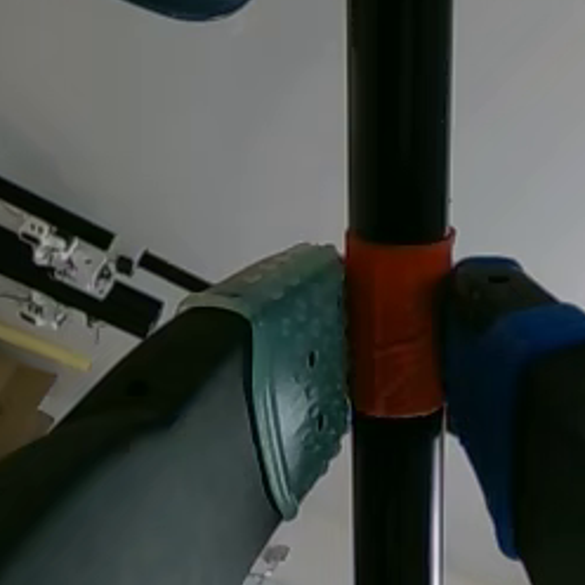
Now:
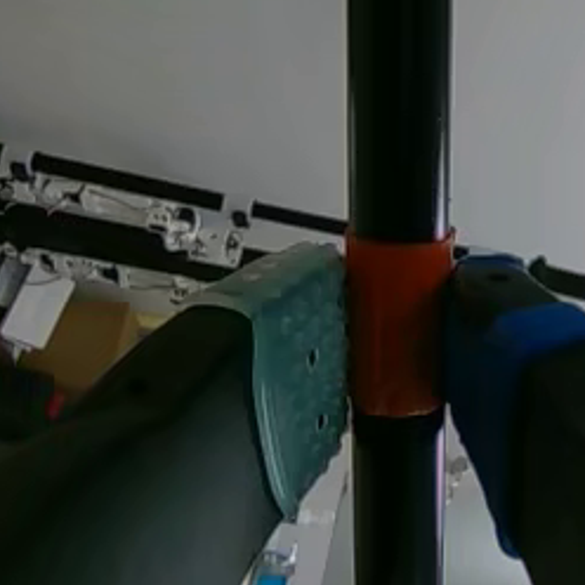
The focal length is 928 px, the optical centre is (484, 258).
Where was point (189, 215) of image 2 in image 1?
[67, 237]
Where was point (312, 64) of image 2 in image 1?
[242, 120]
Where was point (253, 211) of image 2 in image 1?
[141, 260]
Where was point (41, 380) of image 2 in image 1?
out of view
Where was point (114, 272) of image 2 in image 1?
out of view
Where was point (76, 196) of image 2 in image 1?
out of view
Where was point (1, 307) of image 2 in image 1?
out of view
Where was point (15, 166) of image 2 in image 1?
out of view
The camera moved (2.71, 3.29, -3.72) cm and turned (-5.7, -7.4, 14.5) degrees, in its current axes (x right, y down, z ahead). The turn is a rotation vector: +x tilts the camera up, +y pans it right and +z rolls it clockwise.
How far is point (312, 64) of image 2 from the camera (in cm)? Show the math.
In image 1: (242, 120)
Lens distortion: small
Without the rotation = (242, 120) rotated by (5.7, 7.4, -14.5) degrees = (325, 80)
Disparity in y = 80 − 64 = 16 px
Pixels from centre = 80 − 258 = -178 px
Depth = (focal length × move down − pixels from centre × move ahead) ÷ disparity = (928 × 3.29 − (-178) × (-3.72)) ÷ 16 = (3053.12 − 662.16) ÷ 16 = 2390.96 ÷ 16 = 149.4 cm
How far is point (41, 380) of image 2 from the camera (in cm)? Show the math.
In image 1: out of view, so can't triangulate
Depth ≈ 217.3 cm
